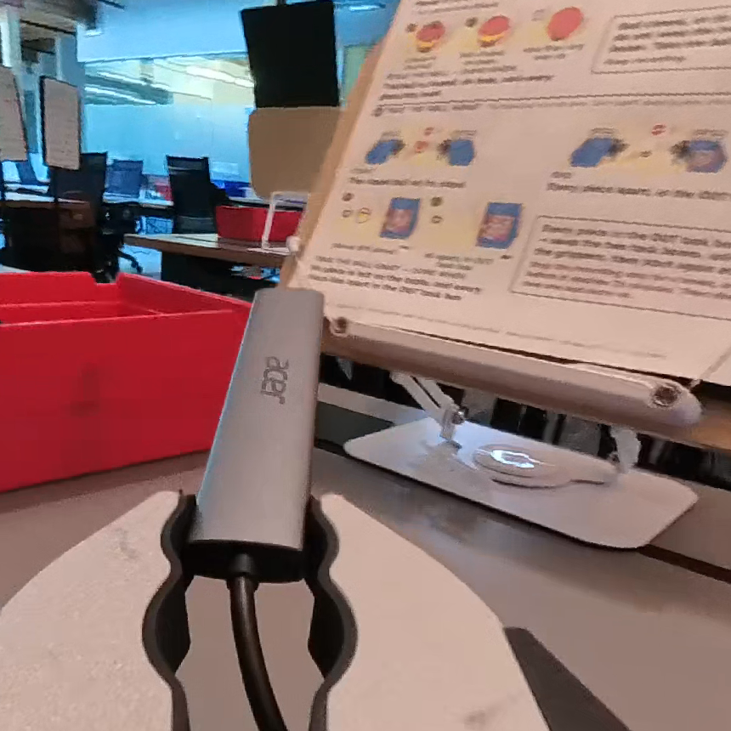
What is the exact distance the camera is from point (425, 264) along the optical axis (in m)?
0.466

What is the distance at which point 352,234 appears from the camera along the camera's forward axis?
19.50 inches

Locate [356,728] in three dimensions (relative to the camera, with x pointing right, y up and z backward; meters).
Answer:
(-0.001, -0.041, -0.072)

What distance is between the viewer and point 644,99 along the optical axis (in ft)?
1.497

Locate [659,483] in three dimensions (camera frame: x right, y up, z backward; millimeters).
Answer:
(217, -97, -559)

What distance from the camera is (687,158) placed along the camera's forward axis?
43.4cm

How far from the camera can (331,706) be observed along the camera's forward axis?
7.4 cm

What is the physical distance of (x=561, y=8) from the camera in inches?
19.81

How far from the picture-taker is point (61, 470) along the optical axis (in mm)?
412

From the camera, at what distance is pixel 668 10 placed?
0.474 m

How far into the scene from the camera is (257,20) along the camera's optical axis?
6.760 feet
